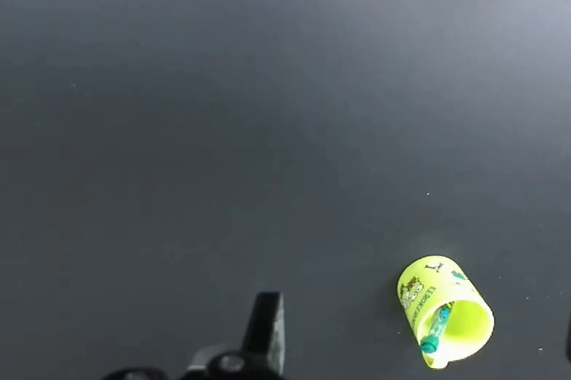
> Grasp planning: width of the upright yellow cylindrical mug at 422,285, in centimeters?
The upright yellow cylindrical mug at 422,285: about 8.2 centimeters.
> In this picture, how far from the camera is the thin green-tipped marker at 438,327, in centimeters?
Roughly 58.8 centimeters from the viewpoint.
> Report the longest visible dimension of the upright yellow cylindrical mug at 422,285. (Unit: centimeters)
Probably 12.5 centimeters.
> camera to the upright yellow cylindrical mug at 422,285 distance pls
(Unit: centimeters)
Approximately 60.3 centimeters.
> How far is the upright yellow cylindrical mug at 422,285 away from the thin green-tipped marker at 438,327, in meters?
Looks like 0.050 meters.
